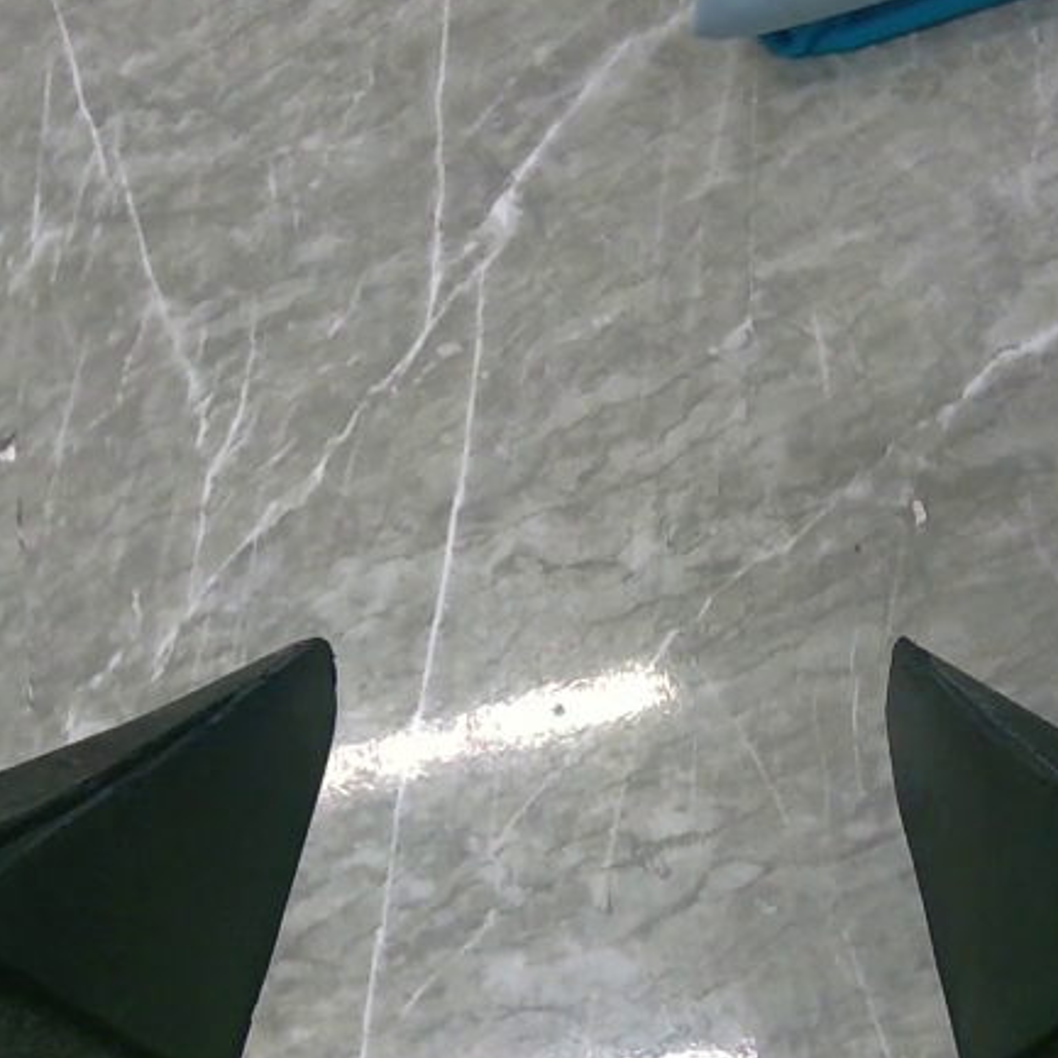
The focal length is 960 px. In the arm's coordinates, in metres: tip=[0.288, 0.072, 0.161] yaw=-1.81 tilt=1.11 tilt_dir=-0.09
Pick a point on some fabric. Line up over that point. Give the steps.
Fabric: pixel (905, 15)
Spot straight below the gripper: (775, 712)
Offset right in the image ≈ 0.051 m
Offset up in the image ≈ 0.223 m
Image right, in the arm's axes = (cos(yaw), sin(yaw)) = (cos(-1.81), sin(-1.81)) = (-0.237, -0.972)
Image up, in the arm's axes = (-sin(yaw), cos(yaw)) = (0.972, -0.237)
Move = offset right × image right + offset up × image up = 0.051 × (-0.237, -0.972) + 0.223 × (0.972, -0.237) = (0.205, -0.102) m
Target = tip + move = (0.288, 0.072) + (0.205, -0.102) = (0.493, -0.030) m
Distance to move = √(0.205² + (-0.102)²) = 0.229 m
Already lined up (within 0.02 m)? 0.229 ≥ 0.02, so no
